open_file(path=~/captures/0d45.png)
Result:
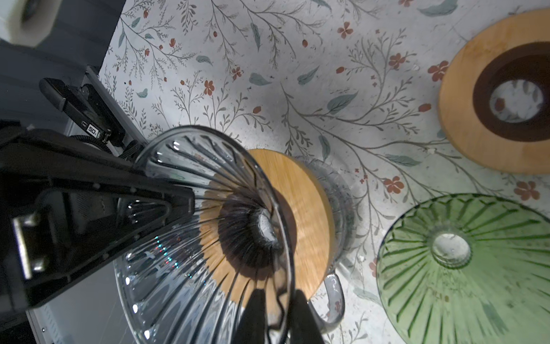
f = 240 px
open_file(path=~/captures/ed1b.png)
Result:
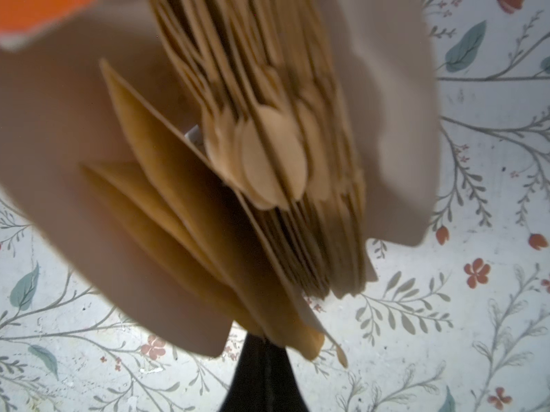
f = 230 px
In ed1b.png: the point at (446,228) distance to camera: 14.7cm
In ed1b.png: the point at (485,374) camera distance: 15.6cm
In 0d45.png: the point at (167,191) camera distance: 13.0cm
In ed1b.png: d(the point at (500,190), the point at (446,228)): 3.7cm
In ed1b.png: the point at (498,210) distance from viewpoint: 14.6cm
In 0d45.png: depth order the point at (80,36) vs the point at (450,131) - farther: the point at (80,36)
